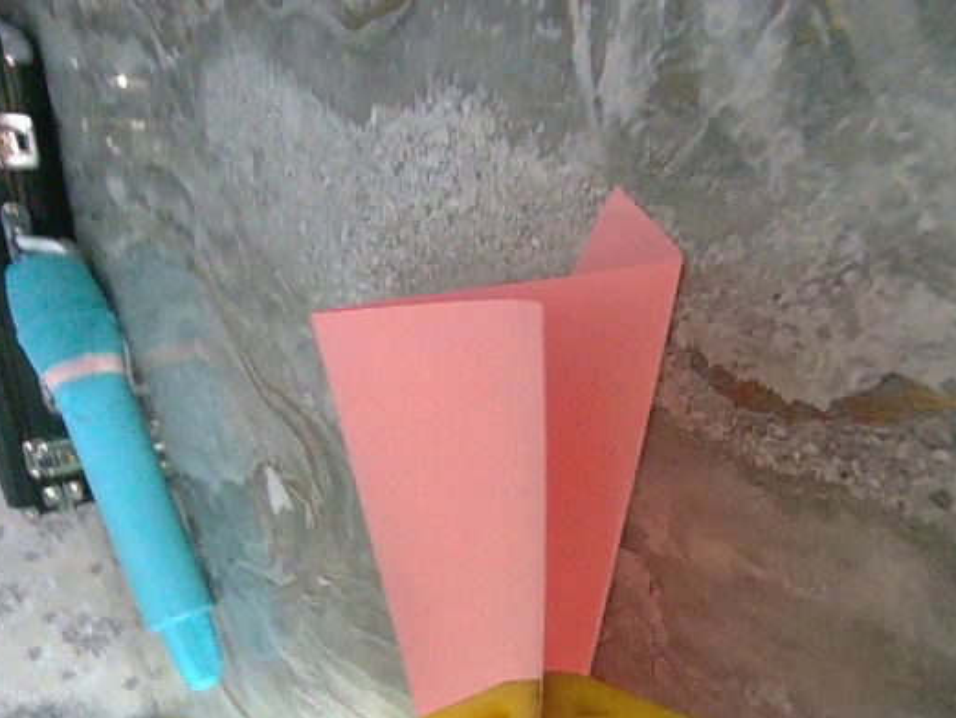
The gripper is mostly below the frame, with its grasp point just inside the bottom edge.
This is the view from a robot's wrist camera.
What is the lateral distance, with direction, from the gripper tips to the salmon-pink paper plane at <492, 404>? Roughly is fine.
left by 8 millimeters
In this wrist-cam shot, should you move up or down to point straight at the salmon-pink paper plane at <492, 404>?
up
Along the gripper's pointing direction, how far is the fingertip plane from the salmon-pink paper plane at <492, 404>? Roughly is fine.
~51 millimeters
